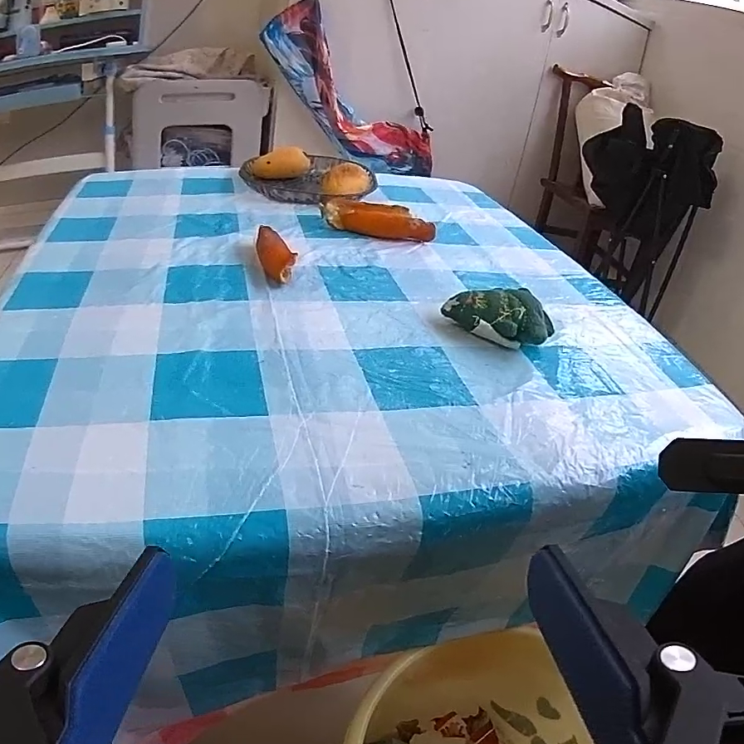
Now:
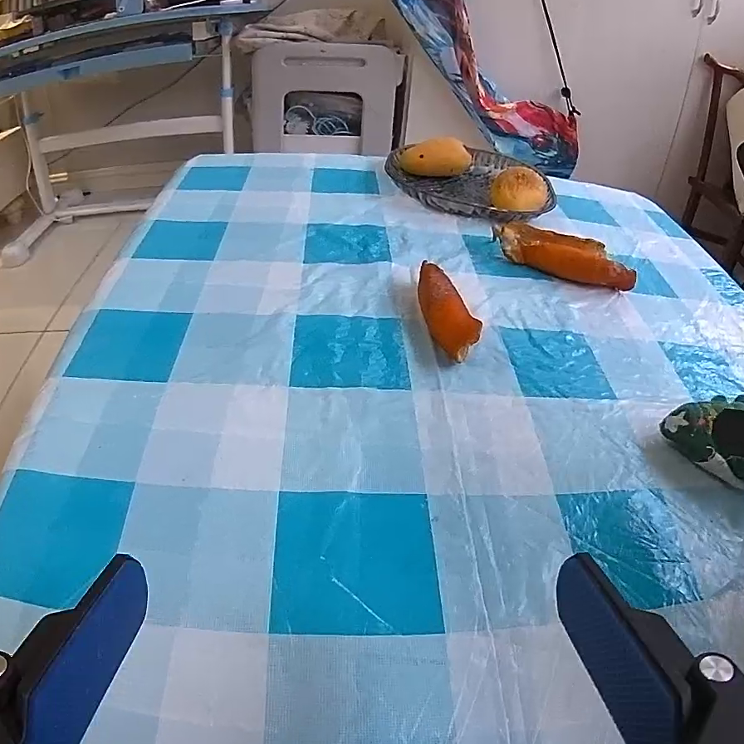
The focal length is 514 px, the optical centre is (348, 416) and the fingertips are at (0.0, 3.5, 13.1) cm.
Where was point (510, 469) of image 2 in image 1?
[317, 337]
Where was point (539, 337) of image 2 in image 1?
[348, 270]
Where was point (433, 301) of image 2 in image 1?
[265, 247]
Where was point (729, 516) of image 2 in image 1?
[504, 363]
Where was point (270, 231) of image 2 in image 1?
[148, 220]
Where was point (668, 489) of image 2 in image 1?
[447, 346]
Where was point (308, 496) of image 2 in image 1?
[173, 356]
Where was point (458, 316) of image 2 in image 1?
[281, 252]
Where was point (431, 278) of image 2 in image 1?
[264, 235]
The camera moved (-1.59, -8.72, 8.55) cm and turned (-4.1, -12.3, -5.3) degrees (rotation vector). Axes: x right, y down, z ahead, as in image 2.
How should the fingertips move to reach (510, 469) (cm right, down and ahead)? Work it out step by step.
Match in image 1: (317, 337)
Lens distortion: small
Without the rotation = (317, 337) rotated by (4.1, 12.3, 5.3) degrees = (438, 300)
Parallax in y = 300 - 469 = -169 px
Pixels from centre = 300 - 416 = -116 px
Depth = (focal length * move down - pixels from centre * move ahead) / parallax = (514 * (-8.72) - (-116) * 8.55) / (-169) = (-4482.08 - (-991.8)) / (-169) = -3490.28 / (-169) = 20.7 cm
Right of the camera ~ 6.8 cm
Down from the camera ~ 2.2 cm
Offset = (right, down, depth) - fingertips = (6.8, 2.2, 20.7) - (0.0, 3.5, 13.1) = (6.8, -1.3, 7.6) cm
Between the fingers? no
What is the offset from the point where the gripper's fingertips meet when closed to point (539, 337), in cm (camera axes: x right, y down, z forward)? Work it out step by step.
Match in image 1: (348, 270)
Lens distortion: small
Without the rotation = (348, 270) rotated by (4.1, 12.3, 5.3) degrees = (477, 231)
Parallax in y = 231 - 337 = -106 px
Pixels from centre = 231 - 416 = -185 px
Depth = (focal length * move down - pixels from centre * move ahead) / parallax = (514 * (-8.72) - (-185) * 8.55) / (-106) = (-4482.08 - (-1581.75)) / (-106) = -2900.33 / (-106) = 27.4 cm
Right of the camera ~ 10.8 cm
Down from the camera ~ -4.4 cm
Offset = (right, down, depth) - fingertips = (10.8, -4.4, 27.4) - (0.0, 3.5, 13.1) = (10.8, -7.9, 14.3) cm
Between the fingers? no
